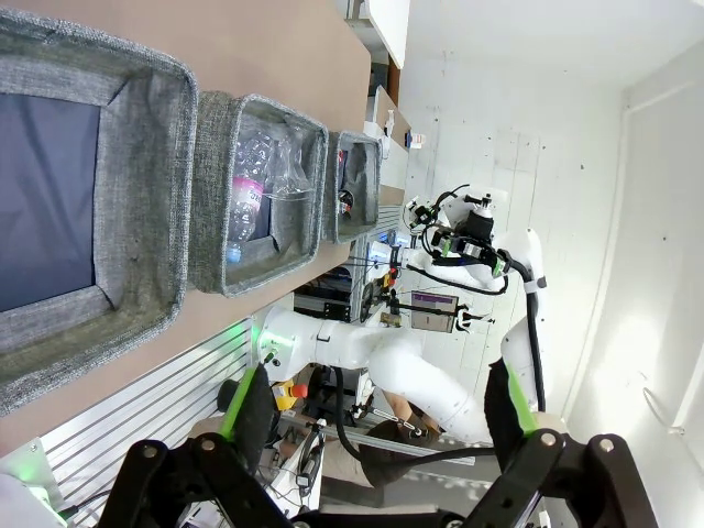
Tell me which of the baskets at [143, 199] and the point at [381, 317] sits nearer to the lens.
The baskets at [143, 199].
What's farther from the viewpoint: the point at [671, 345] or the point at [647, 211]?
The point at [647, 211].
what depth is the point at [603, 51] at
Approximately 2.33 metres.
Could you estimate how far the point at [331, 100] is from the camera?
Approximately 0.81 metres.
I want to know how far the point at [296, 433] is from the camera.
Approximately 1.13 metres.
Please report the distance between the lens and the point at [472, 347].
Approximately 3.63 metres.
